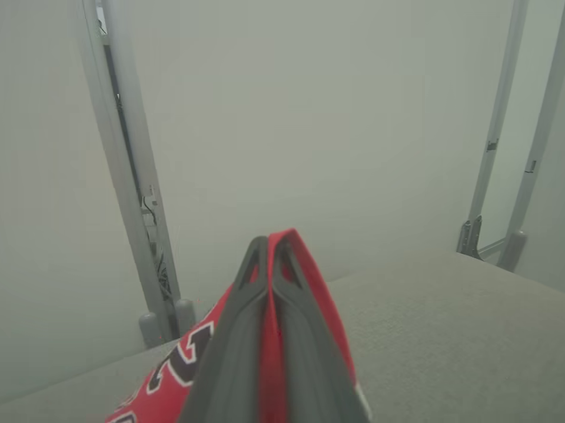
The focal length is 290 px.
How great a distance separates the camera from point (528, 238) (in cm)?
92.1

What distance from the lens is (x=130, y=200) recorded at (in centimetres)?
52.0

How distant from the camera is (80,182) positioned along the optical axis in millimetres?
466

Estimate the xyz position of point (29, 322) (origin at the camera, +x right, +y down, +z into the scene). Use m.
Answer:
(-0.457, 0.200, 0.484)

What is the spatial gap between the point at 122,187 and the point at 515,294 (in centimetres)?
68.8

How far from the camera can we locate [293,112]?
61.8 centimetres

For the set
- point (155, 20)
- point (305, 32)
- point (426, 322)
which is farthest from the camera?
point (305, 32)

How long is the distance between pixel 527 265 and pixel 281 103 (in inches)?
37.64

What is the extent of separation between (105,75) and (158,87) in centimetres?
8.0

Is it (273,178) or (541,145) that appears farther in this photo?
(541,145)

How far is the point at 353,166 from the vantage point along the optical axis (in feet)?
2.415

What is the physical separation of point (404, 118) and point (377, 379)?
655mm

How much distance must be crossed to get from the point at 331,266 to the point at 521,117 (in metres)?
0.750

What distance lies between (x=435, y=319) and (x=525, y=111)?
33.98 inches

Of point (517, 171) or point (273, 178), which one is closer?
point (273, 178)

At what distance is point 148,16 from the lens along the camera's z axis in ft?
1.481

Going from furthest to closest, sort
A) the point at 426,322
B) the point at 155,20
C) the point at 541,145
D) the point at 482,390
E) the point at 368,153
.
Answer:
1. the point at 541,145
2. the point at 368,153
3. the point at 155,20
4. the point at 426,322
5. the point at 482,390

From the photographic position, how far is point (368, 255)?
0.871 metres

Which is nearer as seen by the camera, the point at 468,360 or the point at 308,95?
the point at 468,360

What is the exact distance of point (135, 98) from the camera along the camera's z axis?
479mm

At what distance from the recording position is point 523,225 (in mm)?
930

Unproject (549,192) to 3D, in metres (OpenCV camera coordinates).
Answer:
(0.795, -0.056, 0.853)

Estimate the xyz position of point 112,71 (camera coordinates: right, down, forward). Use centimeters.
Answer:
(-27.4, -22.5, 45.7)
